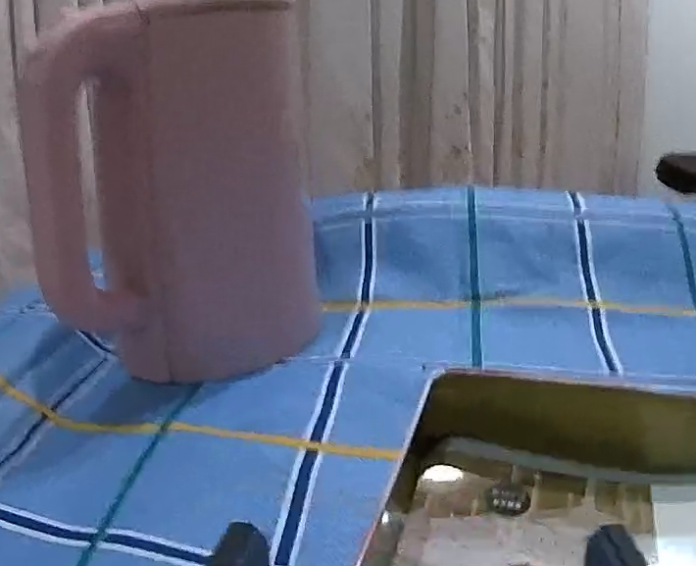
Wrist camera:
<question>What's the camera depth reading for the spot at (194, 90)?
[1] 29.0 cm [2] 45.9 cm</question>
<answer>1</answer>
<question>Depth difference? the spot at (625, 206) vs. the spot at (370, 353).
[1] 6.9 cm [2] 2.5 cm [3] 4.1 cm [4] 1.5 cm</question>
<answer>1</answer>
<question>Taking the spot at (441, 424) as the reference, how far behind it is the spot at (102, 320) in depth?
[1] 8.6 cm [2] 32.1 cm [3] 16.6 cm [4] 4.4 cm</question>
<answer>4</answer>
<question>Work out how far the spot at (326, 116) is from the camera's viewpoint.
[1] 603.9 cm [2] 274.6 cm [3] 124.9 cm [4] 1327.8 cm</question>
<answer>3</answer>
<question>What is the distance between the camera and the spot at (686, 284)?
[1] 67.5 cm [2] 218.6 cm [3] 37.5 cm [4] 121.5 cm</question>
<answer>3</answer>
<question>Estimate how far the spot at (102, 320) lies from the spot at (625, 206) in the physical scene.
[1] 36.7 cm [2] 68.6 cm</question>
<answer>1</answer>
<question>Give an estimate of the distance between the spot at (686, 284) and the spot at (370, 353).
[1] 22.8 cm [2] 39.9 cm [3] 13.0 cm [4] 69.8 cm</question>
<answer>1</answer>
